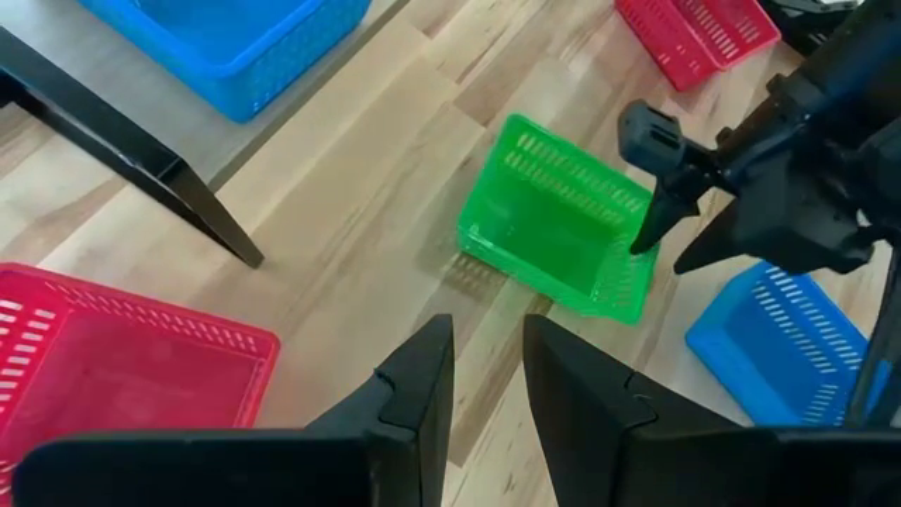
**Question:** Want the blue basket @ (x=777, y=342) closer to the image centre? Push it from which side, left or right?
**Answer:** right

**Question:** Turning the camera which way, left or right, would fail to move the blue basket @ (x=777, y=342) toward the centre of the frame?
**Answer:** left

